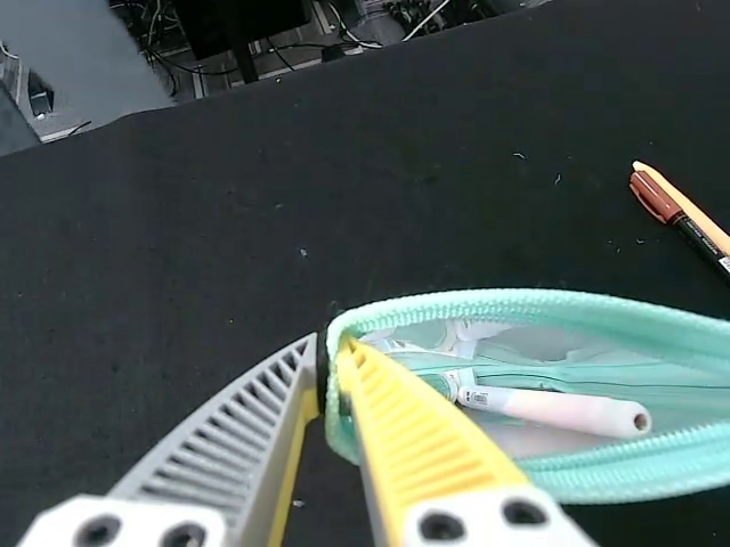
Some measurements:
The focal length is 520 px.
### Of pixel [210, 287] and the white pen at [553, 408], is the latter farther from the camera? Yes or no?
no

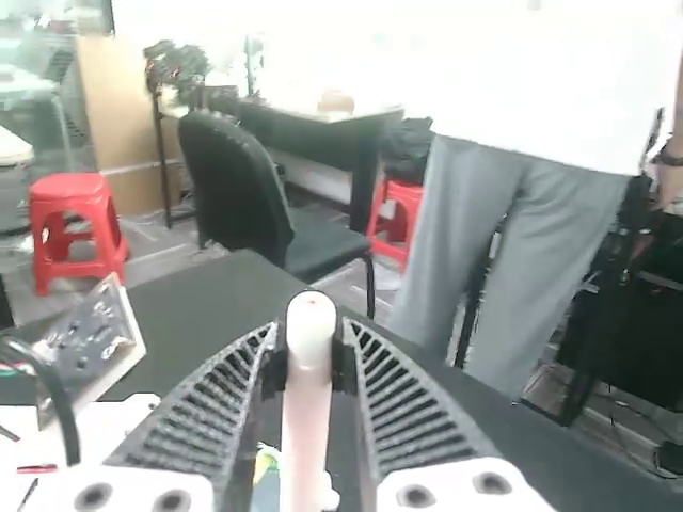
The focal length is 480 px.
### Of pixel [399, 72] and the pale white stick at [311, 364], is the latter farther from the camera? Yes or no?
no

